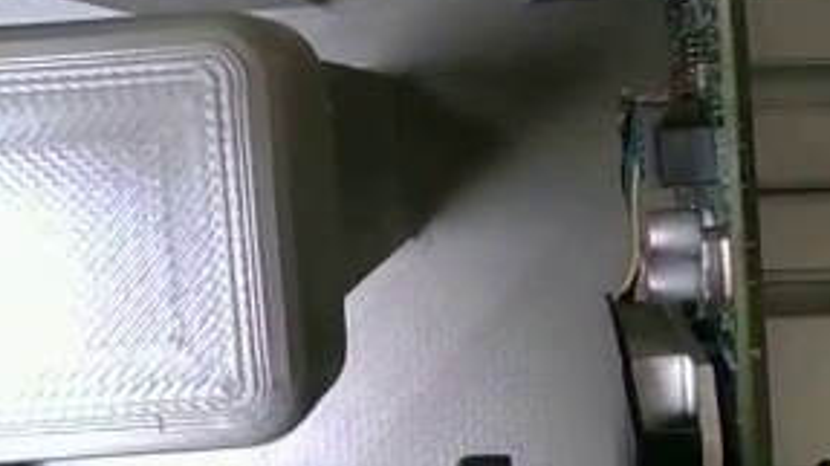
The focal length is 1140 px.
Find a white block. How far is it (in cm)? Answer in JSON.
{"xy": [88, 235], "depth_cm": 7.2}
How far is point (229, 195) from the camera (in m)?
0.072
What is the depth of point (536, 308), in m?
0.216
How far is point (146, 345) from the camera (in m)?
0.073
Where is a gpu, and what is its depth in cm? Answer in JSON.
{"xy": [689, 195], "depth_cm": 14.3}
